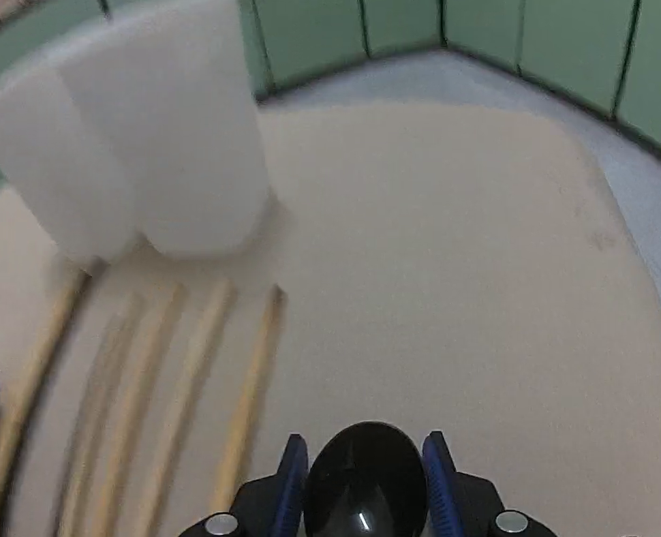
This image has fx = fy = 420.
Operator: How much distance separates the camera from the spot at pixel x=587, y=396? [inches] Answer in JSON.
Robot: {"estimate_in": 5.0}
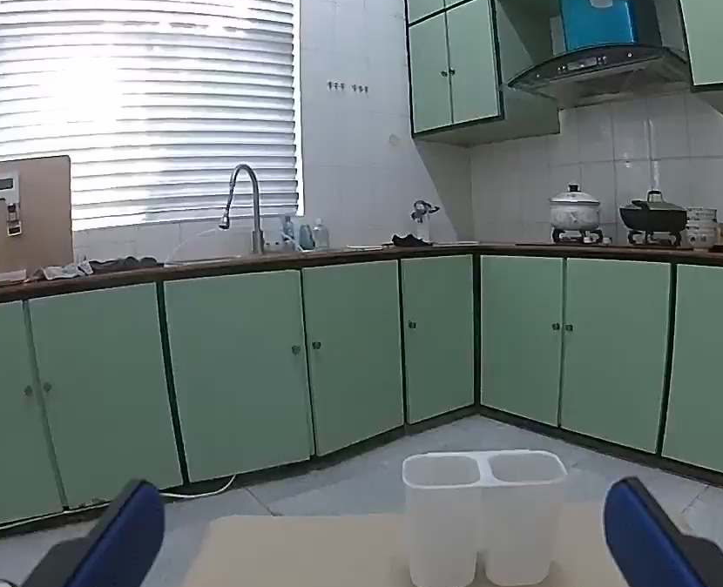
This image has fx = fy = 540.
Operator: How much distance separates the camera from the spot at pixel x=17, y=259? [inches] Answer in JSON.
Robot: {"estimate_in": 59.2}
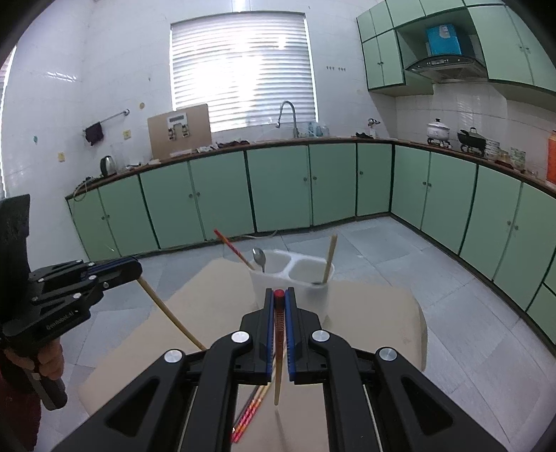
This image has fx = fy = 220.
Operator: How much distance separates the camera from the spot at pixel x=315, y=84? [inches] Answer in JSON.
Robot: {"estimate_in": 75.5}
